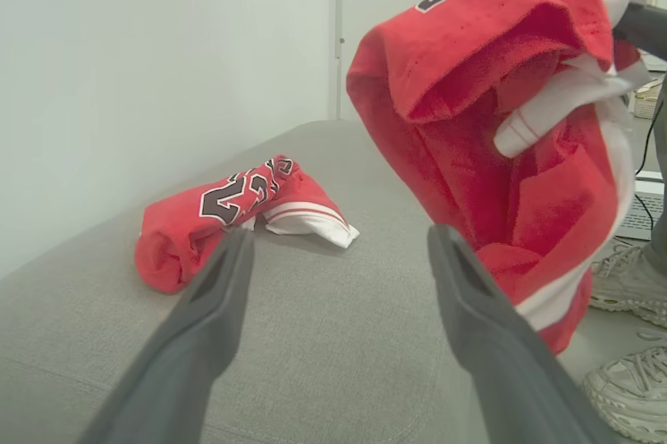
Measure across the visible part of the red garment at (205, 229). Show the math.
Physical span ≈ 21.7 cm
Edges: (135, 248), (327, 197)
Span in pixels = √((327 - 135)² + (248 - 197)²) = 199 px
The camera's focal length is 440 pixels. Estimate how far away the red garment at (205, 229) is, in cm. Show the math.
Depth = focal length × physical span / span in pixels = 440 × 21.7 / 199 = 48.0 cm
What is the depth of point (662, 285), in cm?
89.6
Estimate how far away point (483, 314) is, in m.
0.08
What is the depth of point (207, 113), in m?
1.04
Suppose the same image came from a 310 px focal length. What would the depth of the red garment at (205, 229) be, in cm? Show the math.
Depth = focal length × physical span / span in pixels = 310 × 21.7 / 199 = 33.8 cm
